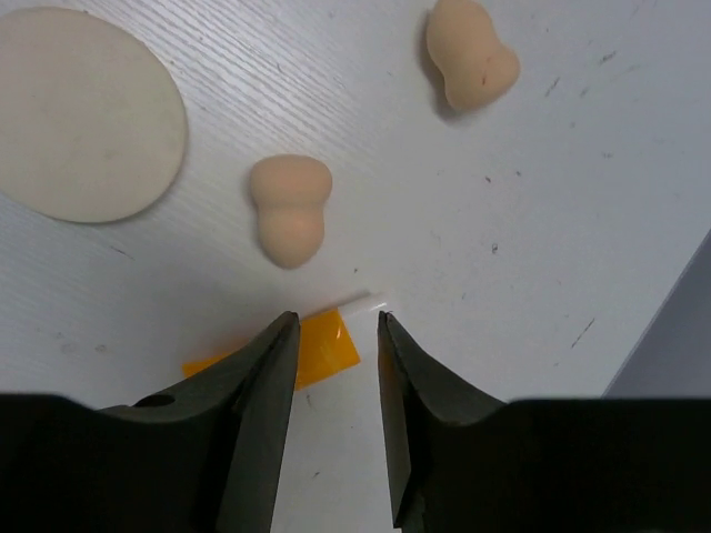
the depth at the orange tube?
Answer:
approx. 23.2 cm
